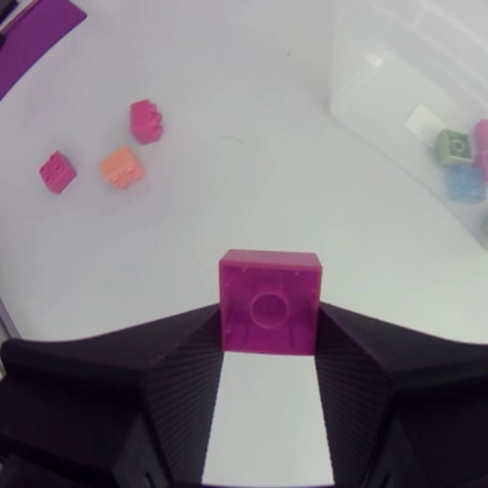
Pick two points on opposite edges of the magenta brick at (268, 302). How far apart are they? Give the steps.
Physical size ≈ 3.1 cm
Endpoints: (219, 300), (318, 305)
Size in the image = √((318 - 219)² + (305 - 300)²) = 99 px
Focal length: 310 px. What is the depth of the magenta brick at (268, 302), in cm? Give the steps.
Depth = focal length · physical size / size in the image = 310 · 3.1 / 99 = 9.7 cm
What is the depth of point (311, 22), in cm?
31.0
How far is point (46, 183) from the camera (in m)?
0.246
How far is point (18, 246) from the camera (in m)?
0.256
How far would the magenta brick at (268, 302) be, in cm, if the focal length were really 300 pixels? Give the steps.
Depth = focal length · physical size / size in the image = 300 · 3.1 / 99 = 9.4 cm
